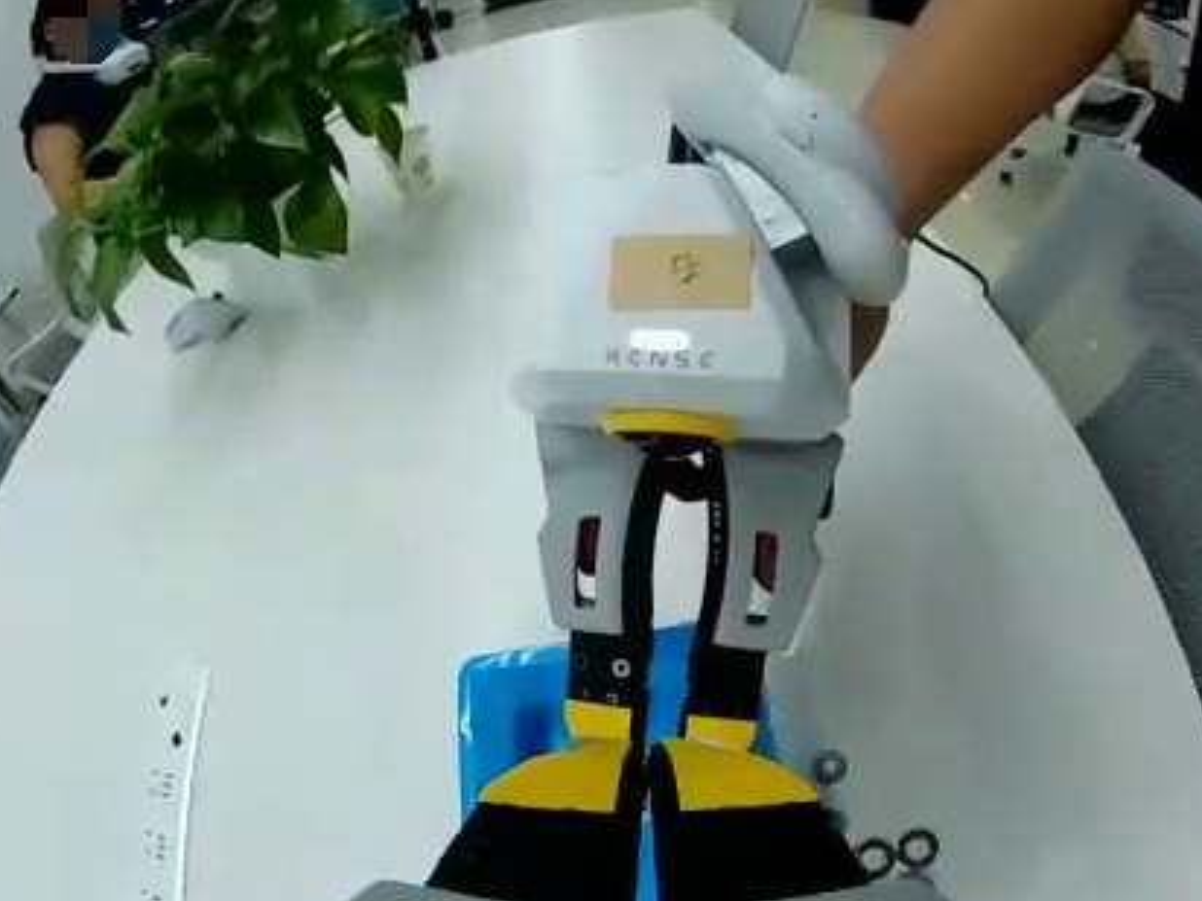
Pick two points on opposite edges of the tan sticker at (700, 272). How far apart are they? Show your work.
Actual size ≈ 2.5 cm
Edges: (611, 272), (751, 272)
Apparent size = 751 - 611 = 140 px
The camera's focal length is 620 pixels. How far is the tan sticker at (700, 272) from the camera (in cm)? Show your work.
Depth = focal length * actual size / apparent size = 620 * 2.5 / 140 = 11.1 cm
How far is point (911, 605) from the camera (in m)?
0.28
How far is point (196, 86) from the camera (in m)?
0.35
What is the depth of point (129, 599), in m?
0.35
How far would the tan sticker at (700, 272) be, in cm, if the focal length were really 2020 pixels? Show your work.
Depth = focal length * actual size / apparent size = 2020 * 2.5 / 140 = 36.1 cm
